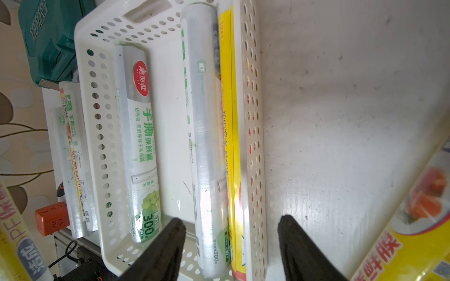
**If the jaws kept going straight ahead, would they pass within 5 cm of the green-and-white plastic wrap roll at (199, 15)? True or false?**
False.

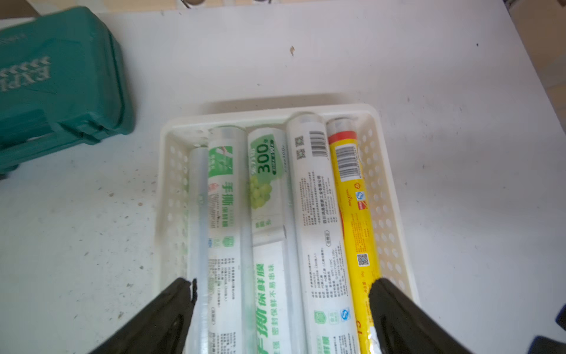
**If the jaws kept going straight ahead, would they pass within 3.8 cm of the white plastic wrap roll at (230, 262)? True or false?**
False.

